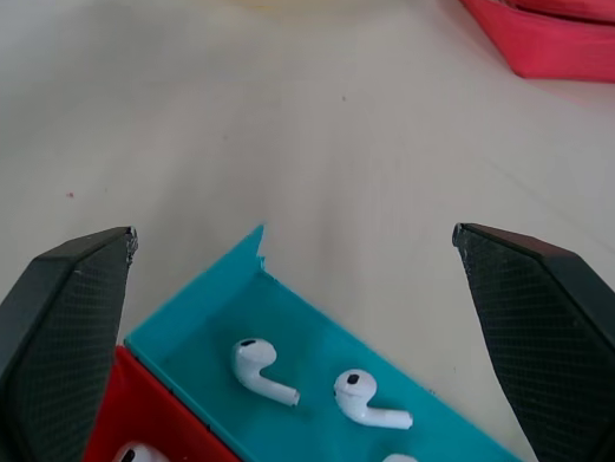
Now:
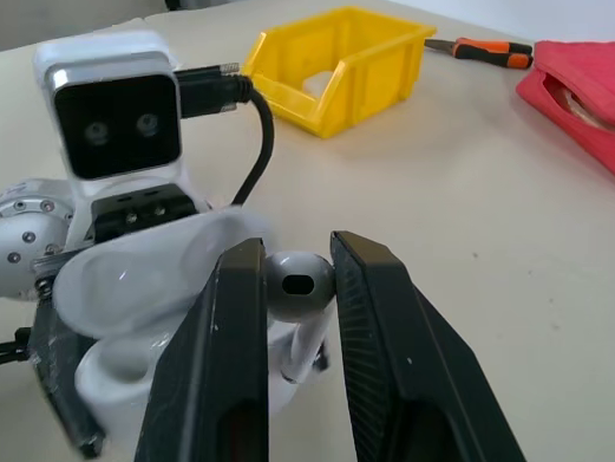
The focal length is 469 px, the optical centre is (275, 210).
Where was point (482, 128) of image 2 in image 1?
[394, 2]
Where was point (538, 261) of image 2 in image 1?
[402, 110]
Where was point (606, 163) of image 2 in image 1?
[498, 42]
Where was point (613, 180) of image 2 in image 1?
[502, 59]
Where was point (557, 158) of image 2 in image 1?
[457, 36]
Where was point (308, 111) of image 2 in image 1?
out of view
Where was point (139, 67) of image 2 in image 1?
out of view
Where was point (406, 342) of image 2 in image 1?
on the gripper
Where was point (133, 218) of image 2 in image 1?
out of view
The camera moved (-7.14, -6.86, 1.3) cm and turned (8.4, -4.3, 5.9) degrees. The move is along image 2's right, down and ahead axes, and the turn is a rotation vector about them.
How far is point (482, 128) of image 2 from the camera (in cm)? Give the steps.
In image 1: (394, 2)
Lens distortion: small
Corrected for the turn = (394, 2) rotated by (-8.4, 4.3, -5.9) degrees = (407, 64)
Parallax in x = 407 - 482 = -75 px
Pixels from centre = 407 - 275 = 132 px
Depth = (focal length * move right - pixels from centre * move ahead) / parallax = (469 * (-7.14) - 132 * 1.3) / (-75) = (-3348.66 - 171.6) / (-75) = -3520.26 / (-75) = 46.9 cm
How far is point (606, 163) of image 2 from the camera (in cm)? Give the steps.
In image 1: (498, 42)
Lens distortion: small
Corrected for the turn = (498, 42) rotated by (-8.4, 4.3, -5.9) degrees = (516, 88)
Parallax in x = 516 - 606 = -90 px
Pixels from centre = 516 - 275 = 241 px
Depth = (focal length * move right - pixels from centre * move ahead) / parallax = (469 * (-7.14) - 241 * 1.3) / (-90) = (-3348.66 - 313.3) / (-90) = -3661.96 / (-90) = 40.7 cm
